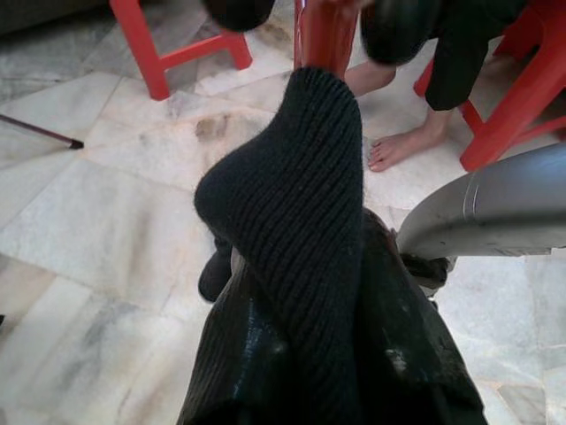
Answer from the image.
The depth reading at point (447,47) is 70.8 cm.
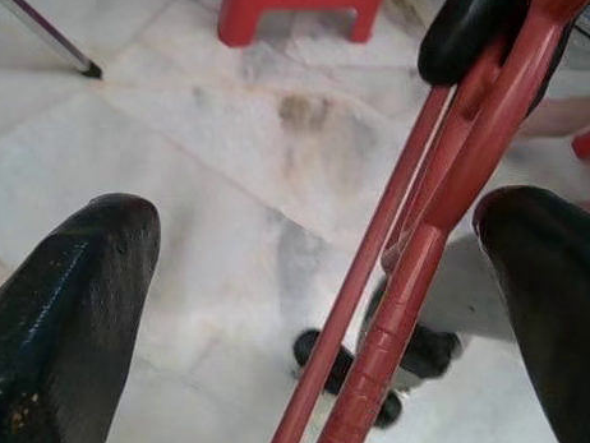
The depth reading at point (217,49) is 101.3 cm.
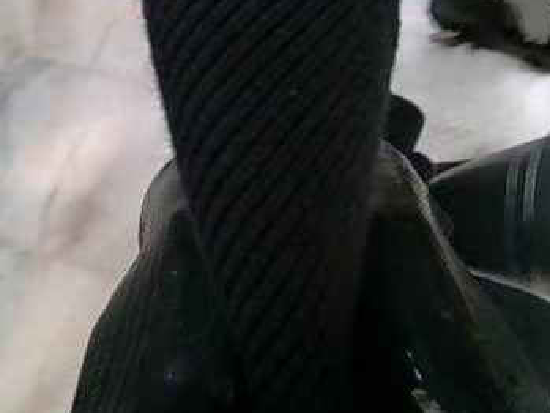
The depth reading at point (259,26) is 5.6 cm.
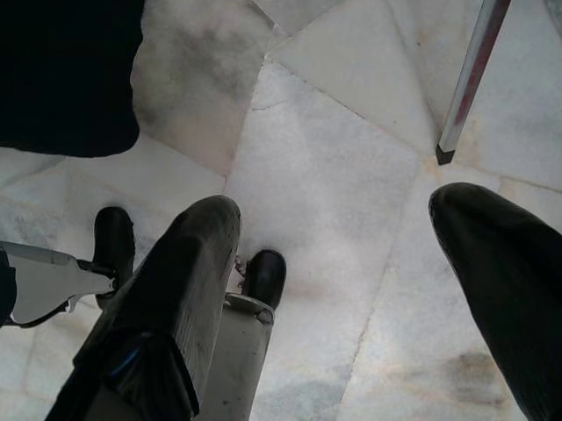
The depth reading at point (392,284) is 63.3 cm.
